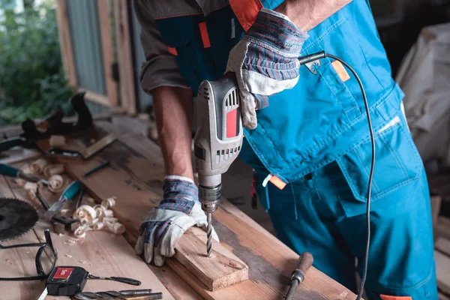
(1) please estimate depth for the striped work glove seen at 265,61
A rough figure will do.
Solution: 1.1 m.
(2) Find the distance between the electric drill seen at 216,140 and the camera. A rough figure will do.
Solution: 1.1 m.
(3) Give me the depth of the blue handled tool seen at 63,199. A rough figure will do.
Solution: 1.5 m.
(4) quick q: the wooden plank seen at 211,265 under 3 m from the cam?
Solution: Yes.
(5) What's the distance from my viewpoint to the drill bit seen at 209,235? A rough figure will do.
Solution: 1.2 m.
(6) What depth would a depth sensor at the camera report for the spot at 55,157? A rough figure will do.
Solution: 1.7 m.
(7) Tell me: the spot at 307,247 or the spot at 255,65, which is nearer the camera?
Solution: The spot at 255,65.
